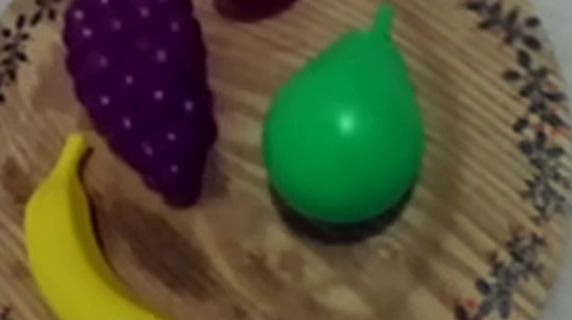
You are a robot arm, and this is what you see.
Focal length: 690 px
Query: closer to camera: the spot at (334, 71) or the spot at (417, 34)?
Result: The spot at (334, 71).
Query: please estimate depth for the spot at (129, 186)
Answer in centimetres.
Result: Approx. 33.6 centimeters.
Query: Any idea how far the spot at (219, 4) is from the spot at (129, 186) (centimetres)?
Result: Approx. 10.6 centimeters.
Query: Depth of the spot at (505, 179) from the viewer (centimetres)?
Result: Approx. 29.1 centimeters.
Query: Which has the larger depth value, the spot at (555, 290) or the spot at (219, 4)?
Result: The spot at (219, 4).
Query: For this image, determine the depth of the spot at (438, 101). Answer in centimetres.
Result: Approx. 31.3 centimeters.
